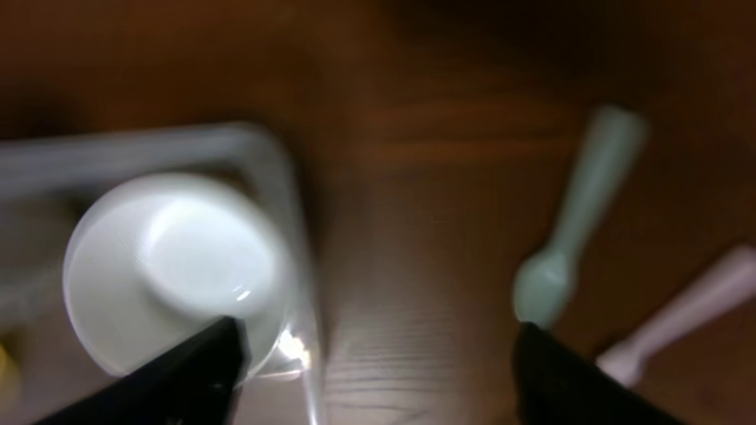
What's the straight-line gap from fingertip to the white bowl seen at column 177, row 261 in inches? Just the number.
6
